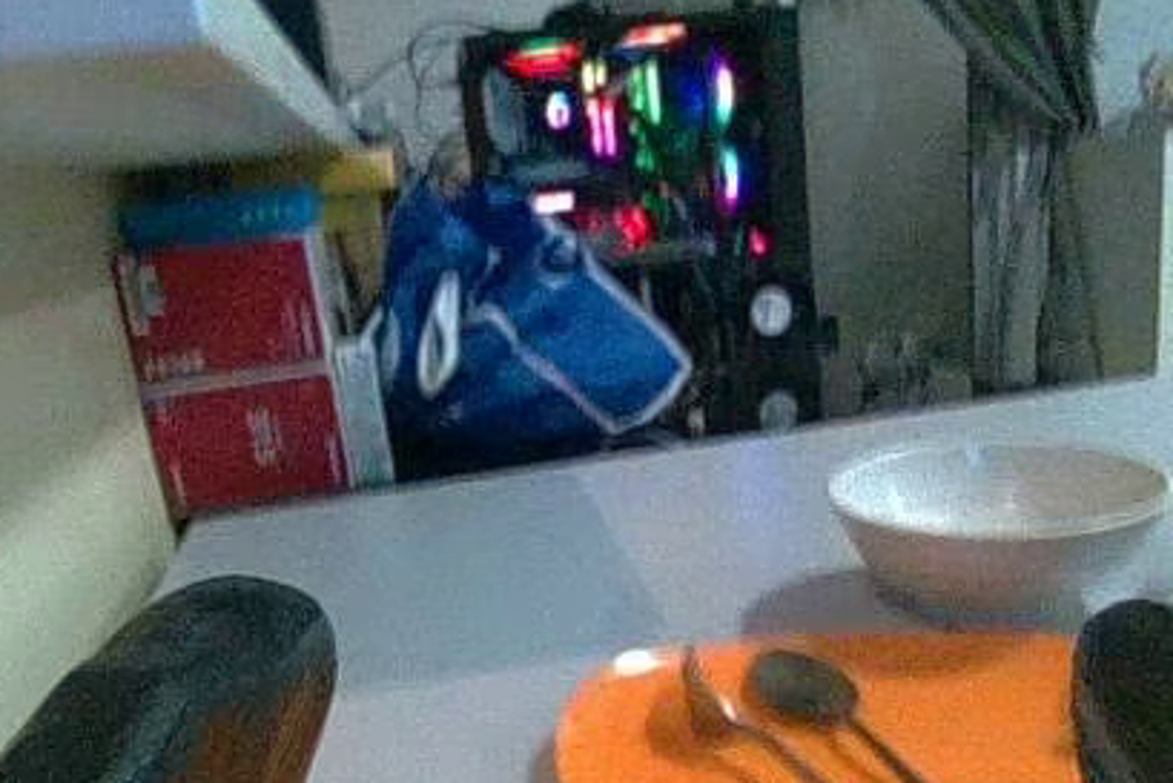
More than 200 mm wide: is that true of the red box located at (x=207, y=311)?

nope

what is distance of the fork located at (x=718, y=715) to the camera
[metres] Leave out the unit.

0.463

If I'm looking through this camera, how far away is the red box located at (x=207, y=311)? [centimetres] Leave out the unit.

86.3

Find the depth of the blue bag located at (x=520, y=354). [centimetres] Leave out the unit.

96.2

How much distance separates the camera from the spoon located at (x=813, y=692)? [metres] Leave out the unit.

0.479

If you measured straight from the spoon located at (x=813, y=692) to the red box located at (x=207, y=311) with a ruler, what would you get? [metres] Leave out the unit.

0.588

